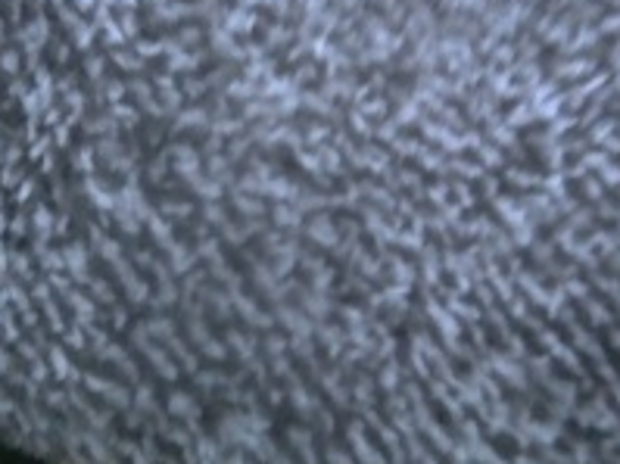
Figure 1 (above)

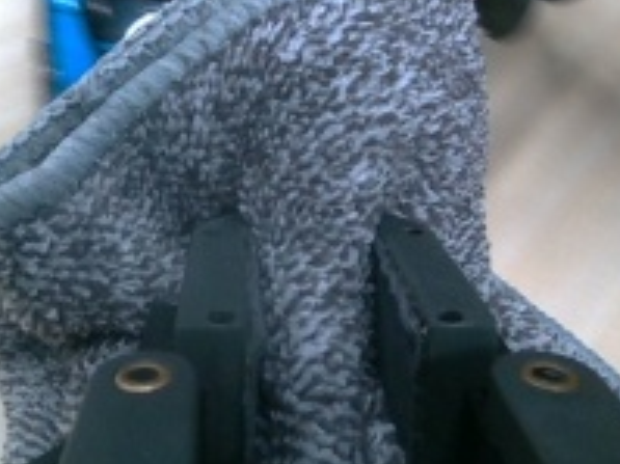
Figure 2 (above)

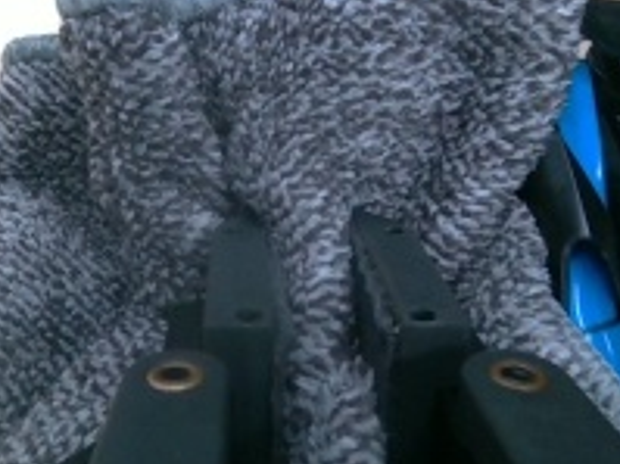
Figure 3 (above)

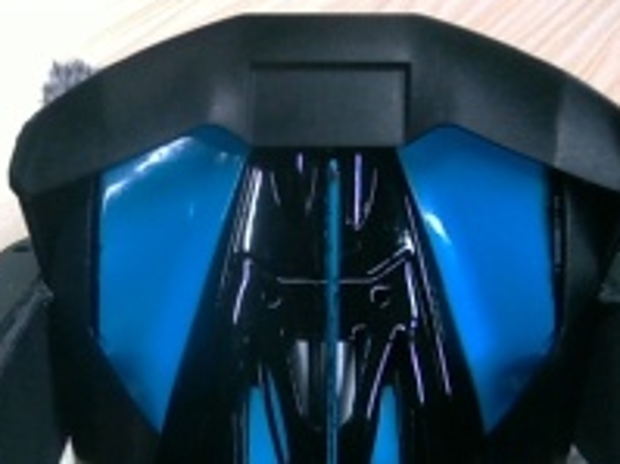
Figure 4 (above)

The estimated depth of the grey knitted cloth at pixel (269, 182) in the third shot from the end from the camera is nine centimetres.
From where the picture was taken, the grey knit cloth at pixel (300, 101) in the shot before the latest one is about nine centimetres away.
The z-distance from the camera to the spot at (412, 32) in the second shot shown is ten centimetres.
